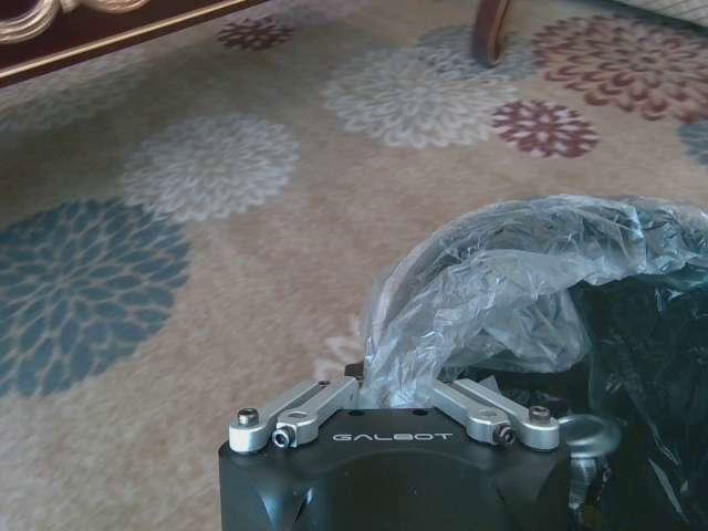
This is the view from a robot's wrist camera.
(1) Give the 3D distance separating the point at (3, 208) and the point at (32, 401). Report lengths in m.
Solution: 0.41 m.
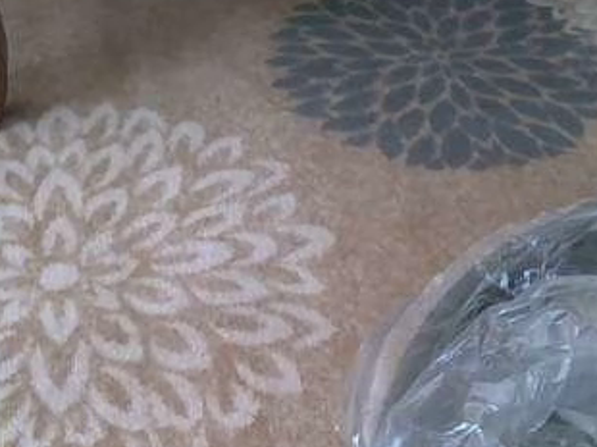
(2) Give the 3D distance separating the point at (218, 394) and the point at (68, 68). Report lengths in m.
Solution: 0.44 m.
